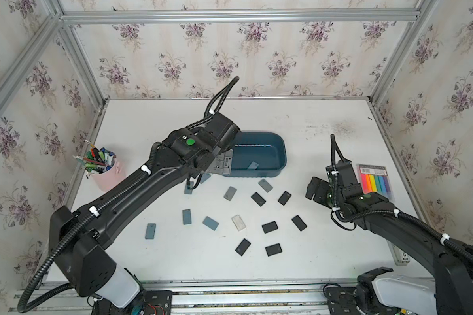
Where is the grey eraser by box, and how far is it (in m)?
(265, 185), 0.964 m
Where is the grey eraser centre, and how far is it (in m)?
(231, 191), 0.950 m
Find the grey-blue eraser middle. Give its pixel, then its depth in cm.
(211, 224), 88.1 cm
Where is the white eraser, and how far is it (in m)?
(237, 220), 0.885 m
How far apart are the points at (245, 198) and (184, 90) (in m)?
0.534
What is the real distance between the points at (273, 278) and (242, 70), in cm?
74.9
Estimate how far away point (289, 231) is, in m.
0.870
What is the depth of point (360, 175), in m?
0.977
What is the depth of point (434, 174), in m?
0.942
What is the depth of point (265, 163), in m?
1.010
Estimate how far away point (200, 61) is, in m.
1.121
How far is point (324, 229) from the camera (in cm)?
87.1
